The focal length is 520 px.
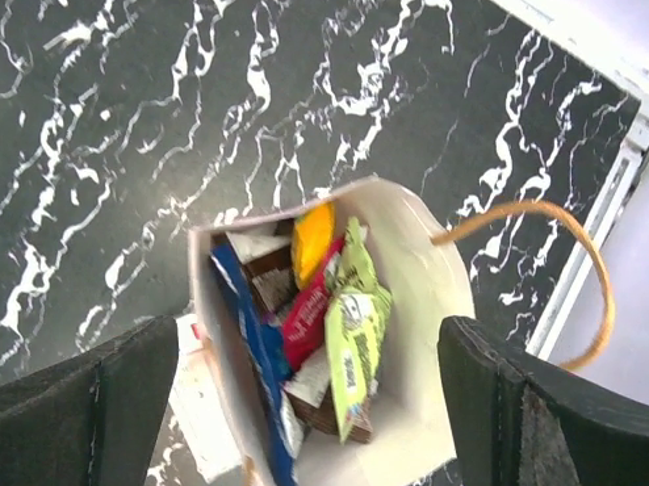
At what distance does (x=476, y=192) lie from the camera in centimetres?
45.6

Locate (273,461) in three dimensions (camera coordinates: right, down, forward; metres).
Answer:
(-0.024, 0.105, 0.243)

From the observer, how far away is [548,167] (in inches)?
18.48

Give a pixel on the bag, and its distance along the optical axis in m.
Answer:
(422, 288), 0.279 m

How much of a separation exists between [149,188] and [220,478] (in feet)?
0.784

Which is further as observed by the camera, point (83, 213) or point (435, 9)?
point (435, 9)

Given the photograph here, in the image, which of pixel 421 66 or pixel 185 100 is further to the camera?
pixel 421 66

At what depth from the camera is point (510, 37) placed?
467mm

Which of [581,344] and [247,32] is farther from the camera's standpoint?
[581,344]

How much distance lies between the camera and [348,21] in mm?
442

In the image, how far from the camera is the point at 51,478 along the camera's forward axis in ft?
0.259

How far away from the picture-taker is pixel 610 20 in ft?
1.530

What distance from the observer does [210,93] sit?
420 millimetres

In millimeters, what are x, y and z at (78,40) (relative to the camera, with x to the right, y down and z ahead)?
(-189, -155, 405)

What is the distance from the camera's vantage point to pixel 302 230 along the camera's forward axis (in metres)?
0.313

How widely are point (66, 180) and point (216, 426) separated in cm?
21.8

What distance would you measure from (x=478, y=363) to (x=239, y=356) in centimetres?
16.4

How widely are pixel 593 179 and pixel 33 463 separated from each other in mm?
507
